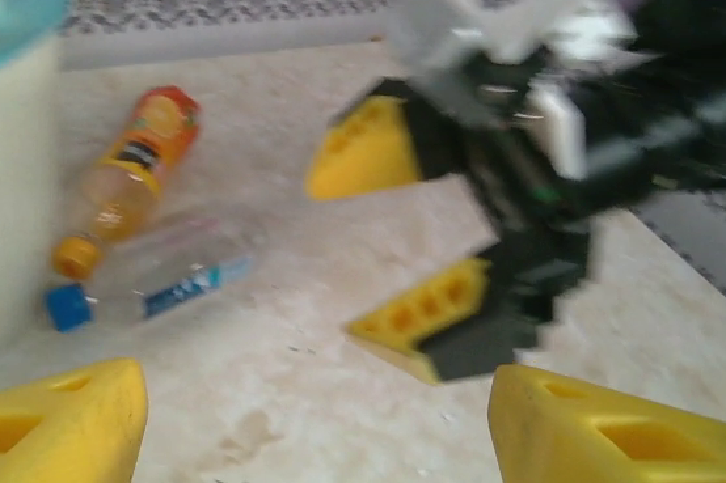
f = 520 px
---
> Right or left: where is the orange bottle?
left
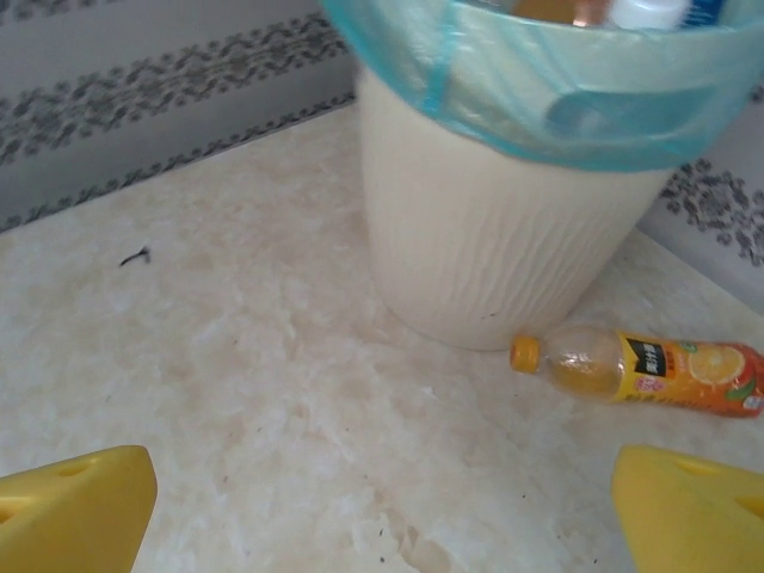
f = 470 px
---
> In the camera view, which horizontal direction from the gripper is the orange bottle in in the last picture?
right
